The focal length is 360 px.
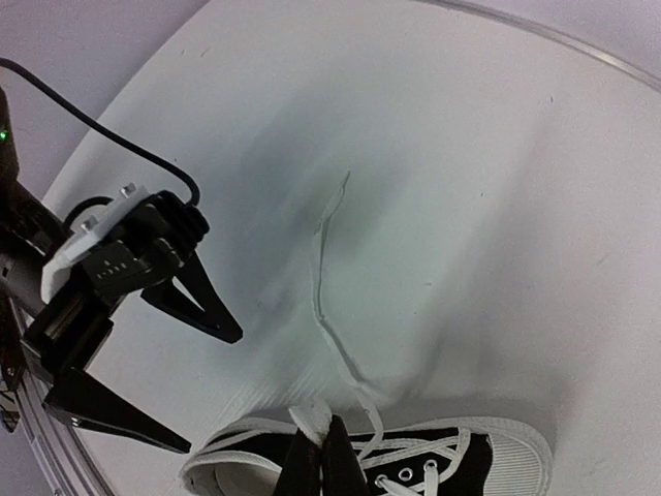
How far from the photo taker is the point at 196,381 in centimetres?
29.5

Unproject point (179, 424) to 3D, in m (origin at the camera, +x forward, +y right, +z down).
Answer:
(0.286, -0.134, 0.163)

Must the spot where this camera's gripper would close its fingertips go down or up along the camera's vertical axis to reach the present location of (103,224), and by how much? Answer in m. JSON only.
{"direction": "up", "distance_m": 0.060}

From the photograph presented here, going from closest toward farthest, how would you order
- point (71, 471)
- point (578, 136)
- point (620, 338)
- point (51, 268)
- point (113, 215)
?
point (113, 215) → point (51, 268) → point (620, 338) → point (578, 136) → point (71, 471)

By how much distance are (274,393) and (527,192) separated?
26.7cm

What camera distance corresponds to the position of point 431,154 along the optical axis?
302mm

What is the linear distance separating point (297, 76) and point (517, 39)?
266 millimetres

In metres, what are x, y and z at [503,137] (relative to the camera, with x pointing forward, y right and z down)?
(0.285, 0.164, -0.101)

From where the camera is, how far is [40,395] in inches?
13.66

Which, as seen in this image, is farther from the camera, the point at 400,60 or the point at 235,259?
the point at 400,60

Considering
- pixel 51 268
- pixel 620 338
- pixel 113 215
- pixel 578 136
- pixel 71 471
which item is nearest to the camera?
pixel 113 215

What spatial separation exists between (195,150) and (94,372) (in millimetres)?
291

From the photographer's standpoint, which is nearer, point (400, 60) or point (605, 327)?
point (605, 327)

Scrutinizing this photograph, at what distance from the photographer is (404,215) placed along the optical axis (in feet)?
0.952

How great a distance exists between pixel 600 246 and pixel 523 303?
0.086m

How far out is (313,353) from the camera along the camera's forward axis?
0.897ft

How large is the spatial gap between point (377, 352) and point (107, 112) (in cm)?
59.7

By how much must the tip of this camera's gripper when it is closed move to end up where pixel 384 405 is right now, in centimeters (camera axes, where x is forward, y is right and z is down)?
(14.9, 4.3, 6.4)

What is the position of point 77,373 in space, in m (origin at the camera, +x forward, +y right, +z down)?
(0.128, -0.110, 0.056)

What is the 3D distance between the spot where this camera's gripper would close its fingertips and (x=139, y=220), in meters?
0.088

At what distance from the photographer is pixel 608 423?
7.16 inches

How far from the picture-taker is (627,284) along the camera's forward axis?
210 mm

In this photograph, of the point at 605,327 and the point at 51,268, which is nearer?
the point at 51,268

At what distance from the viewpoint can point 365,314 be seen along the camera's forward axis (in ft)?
0.892

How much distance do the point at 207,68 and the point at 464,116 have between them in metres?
0.372

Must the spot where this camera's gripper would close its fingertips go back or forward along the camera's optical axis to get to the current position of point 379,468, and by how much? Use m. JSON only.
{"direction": "back", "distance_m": 0.028}

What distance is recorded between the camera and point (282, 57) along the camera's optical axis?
41.5cm
